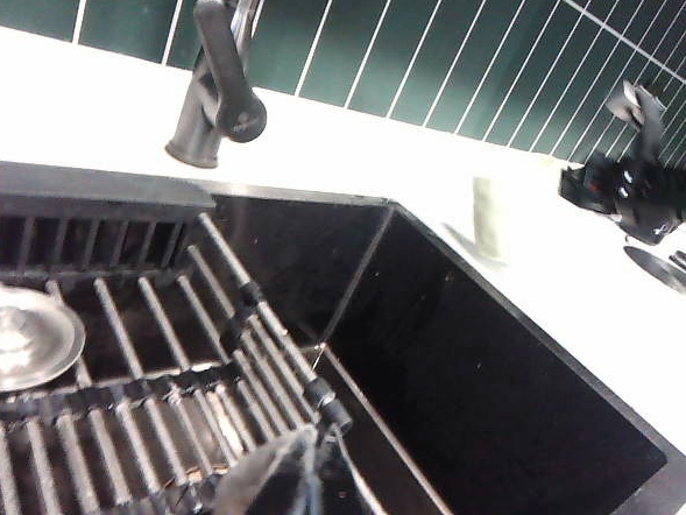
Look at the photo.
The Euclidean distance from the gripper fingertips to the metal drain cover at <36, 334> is 296 millimeters.
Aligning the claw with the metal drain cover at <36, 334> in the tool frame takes 194 millimeters to the left and 127 millimeters down.
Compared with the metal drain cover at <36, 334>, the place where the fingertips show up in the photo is lower.
